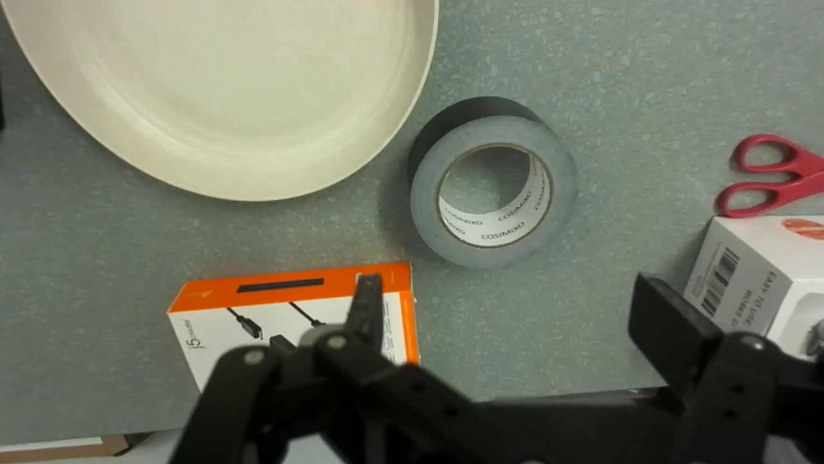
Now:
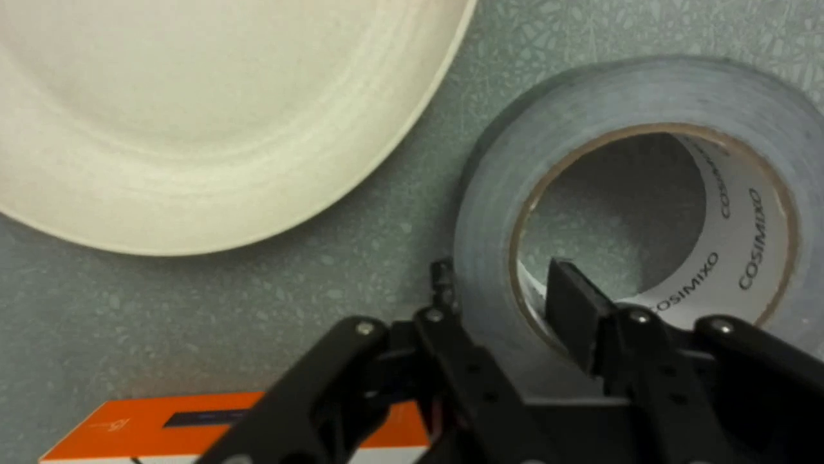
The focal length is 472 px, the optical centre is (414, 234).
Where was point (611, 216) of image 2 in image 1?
[482, 178]
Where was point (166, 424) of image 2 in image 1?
[238, 291]
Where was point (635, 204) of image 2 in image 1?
[494, 173]
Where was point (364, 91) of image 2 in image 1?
[360, 115]
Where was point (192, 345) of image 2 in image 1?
[246, 247]
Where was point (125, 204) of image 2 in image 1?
[219, 170]
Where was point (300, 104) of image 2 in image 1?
[322, 117]
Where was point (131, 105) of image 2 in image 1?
[219, 112]
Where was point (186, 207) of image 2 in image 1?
[256, 172]
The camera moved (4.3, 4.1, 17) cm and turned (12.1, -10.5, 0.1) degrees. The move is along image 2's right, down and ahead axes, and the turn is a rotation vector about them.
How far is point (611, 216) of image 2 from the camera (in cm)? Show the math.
In image 1: (482, 178)
Lens distortion: small
Corrected for the turn = (482, 178) rotated by (-12.1, 10.5, -0.1) degrees = (574, 278)
Disparity in y = 278 - 216 = 62 px
Pixels from centre = 278 - 234 = 44 px
Depth = (focal length * move down - pixels from centre * move ahead) / disparity = (472 * 4.1 - 44 * 17) / 62 = (1935.2 - 748) / 62 = 1187.2 / 62 = 19.1 cm
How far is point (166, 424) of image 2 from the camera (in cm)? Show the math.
In image 1: (238, 291)
Lens distortion: small
Corrected for the turn = (238, 291) rotated by (-12.1, 10.5, -0.1) degrees = (326, 391)
Disparity in x = 326 - 166 = 160 px
Pixels from centre = 326 - 414 = -88 px
Depth = (focal length * move right - pixels from centre * move ahead) / disparity = (472 * 4.3 - (-88) * 17) / 160 = (2029.6 - (-1496)) / 160 = 3525.6 / 160 = 22.0 cm
